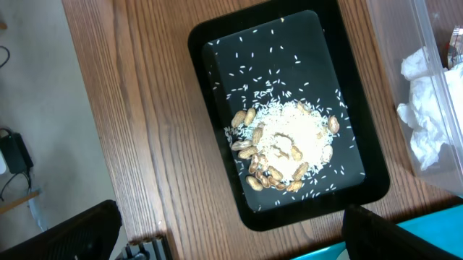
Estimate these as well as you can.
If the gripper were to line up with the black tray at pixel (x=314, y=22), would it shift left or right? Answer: right
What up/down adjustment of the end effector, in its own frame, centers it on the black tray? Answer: up 6.5 cm
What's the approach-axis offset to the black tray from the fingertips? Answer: 27.8 cm
